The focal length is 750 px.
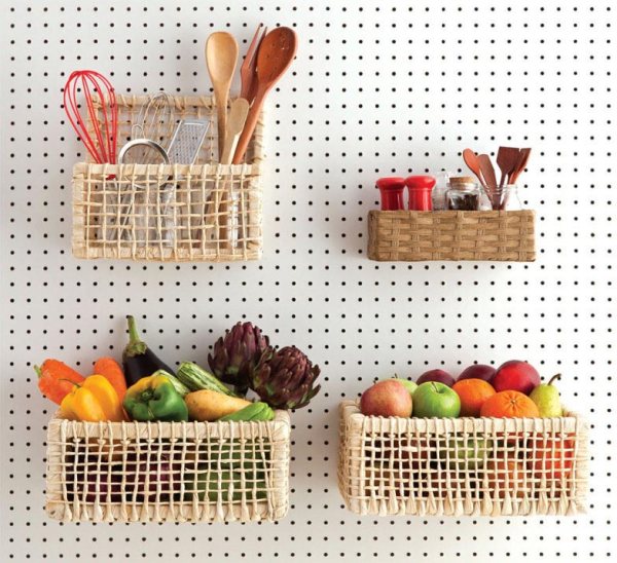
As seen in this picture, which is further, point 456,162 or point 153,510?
point 456,162

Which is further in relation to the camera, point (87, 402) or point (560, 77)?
point (560, 77)

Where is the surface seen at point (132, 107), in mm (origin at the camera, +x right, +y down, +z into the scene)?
(-352, -348, 1506)

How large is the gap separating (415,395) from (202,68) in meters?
0.77

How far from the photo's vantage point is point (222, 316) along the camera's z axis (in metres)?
1.53

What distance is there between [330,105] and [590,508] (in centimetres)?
98

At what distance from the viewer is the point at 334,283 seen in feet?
5.05

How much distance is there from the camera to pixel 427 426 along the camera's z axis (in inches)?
51.4

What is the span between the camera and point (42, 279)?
153cm

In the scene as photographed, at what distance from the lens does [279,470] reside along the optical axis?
4.28 feet

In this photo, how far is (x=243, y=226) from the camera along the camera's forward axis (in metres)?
1.36

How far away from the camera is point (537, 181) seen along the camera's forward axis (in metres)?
1.54

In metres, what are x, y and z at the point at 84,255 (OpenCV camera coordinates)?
(-0.40, -0.05, 1.36)

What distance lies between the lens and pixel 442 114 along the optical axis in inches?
60.4

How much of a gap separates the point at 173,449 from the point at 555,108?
3.30ft

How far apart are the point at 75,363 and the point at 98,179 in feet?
1.33

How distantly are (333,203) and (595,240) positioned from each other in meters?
0.54

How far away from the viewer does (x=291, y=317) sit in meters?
1.54

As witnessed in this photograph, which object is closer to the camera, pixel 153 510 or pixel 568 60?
pixel 153 510

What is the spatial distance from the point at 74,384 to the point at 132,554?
0.41 metres

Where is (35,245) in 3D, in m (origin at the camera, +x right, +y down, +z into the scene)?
(-0.55, -0.07, 1.53)
